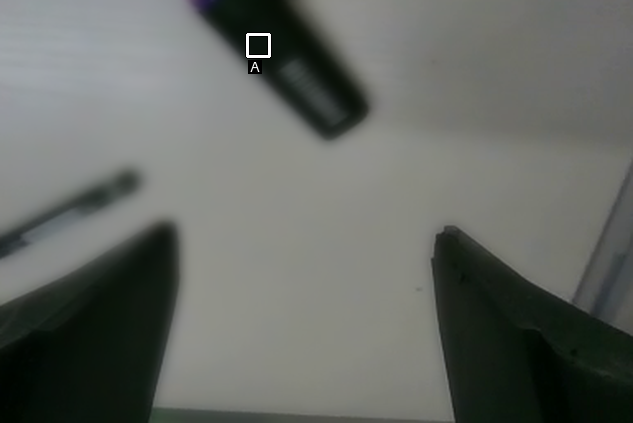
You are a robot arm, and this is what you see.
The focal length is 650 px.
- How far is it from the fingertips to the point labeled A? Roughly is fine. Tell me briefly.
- The Euclidean distance from the gripper fingertips to the point labeled A is 10 cm.
